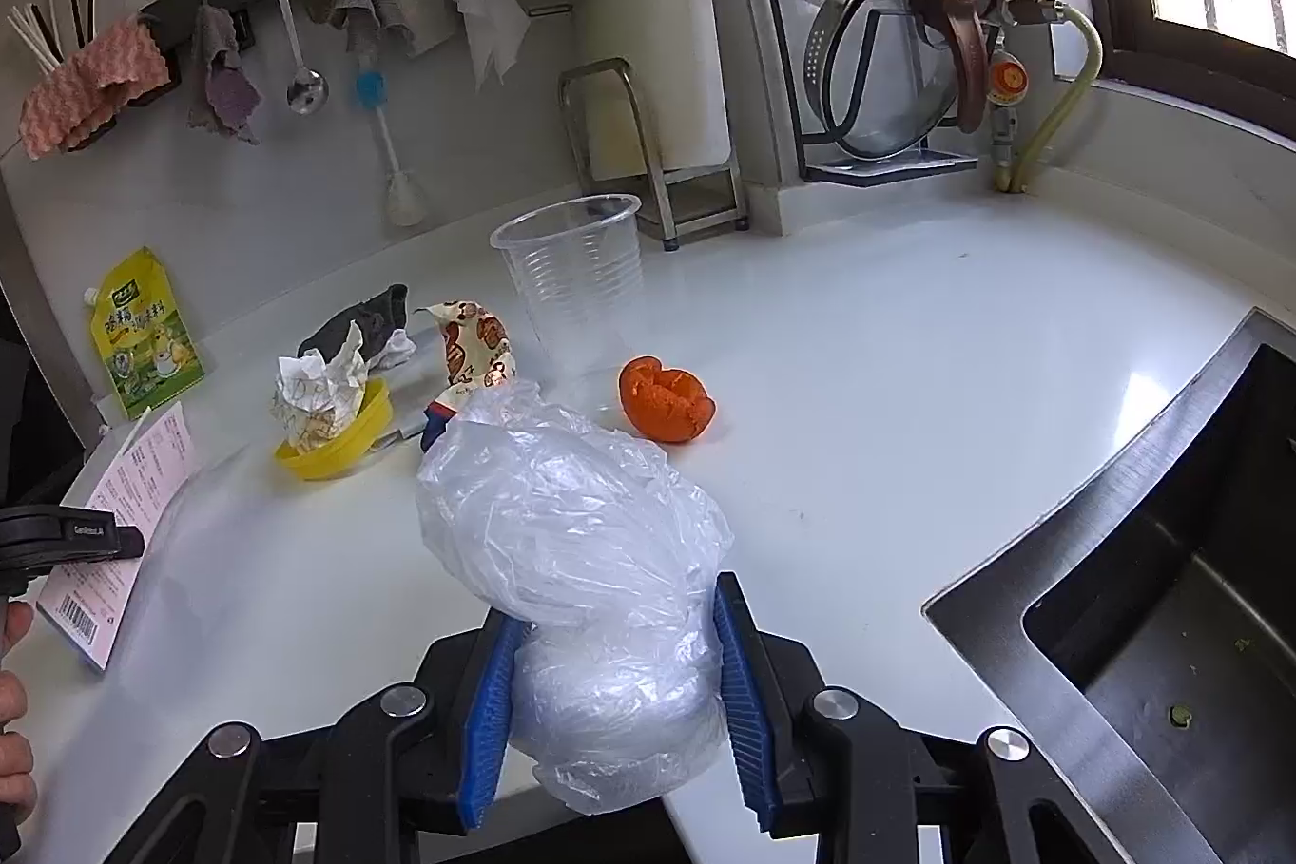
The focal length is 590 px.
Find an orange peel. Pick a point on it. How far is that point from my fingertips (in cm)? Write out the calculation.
Where the fingertips would meet: at (622, 619), depth ≈ 12.9 cm
Orange peel: at (667, 400), depth ≈ 24.0 cm
Ahead = object depth - fingertip depth = 24.0 - 12.9 = 11.1 cm
Right of the fingertips ≈ 2.0 cm
Down from the fingertips ≈ -6.0 cm
Straight-line distance = sqrt(ahead^2 + right^2 + down^2) = sqrt(11.1^2 + 2.0^2 + (-6.0)^2) = 12.8 cm
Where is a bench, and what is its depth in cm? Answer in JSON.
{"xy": [853, 400], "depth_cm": 25.3}
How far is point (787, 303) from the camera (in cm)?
34.4
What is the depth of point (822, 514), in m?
0.203
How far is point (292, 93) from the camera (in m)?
0.422
